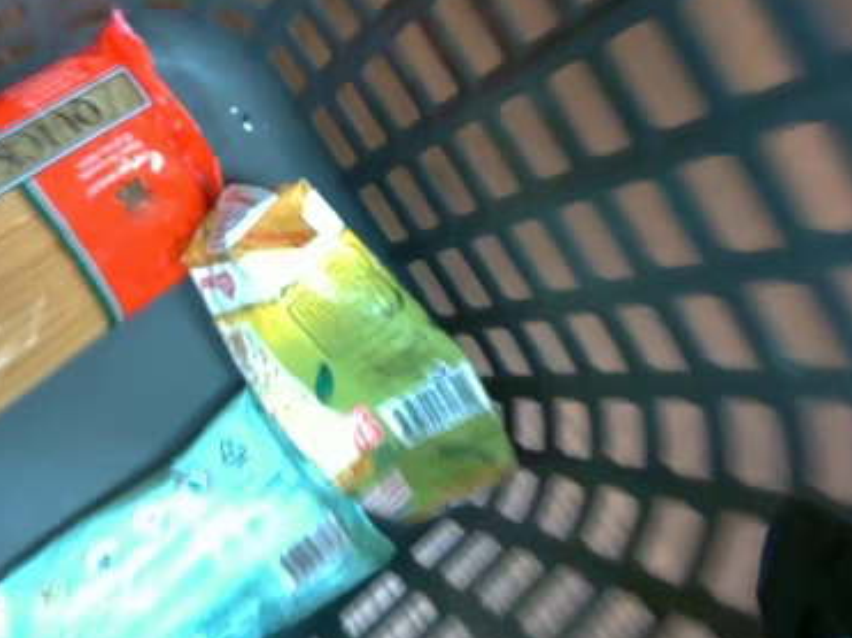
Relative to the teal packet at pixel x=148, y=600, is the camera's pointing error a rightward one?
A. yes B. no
A.

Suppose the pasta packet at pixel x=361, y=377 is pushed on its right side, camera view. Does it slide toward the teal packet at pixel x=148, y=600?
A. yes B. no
A.

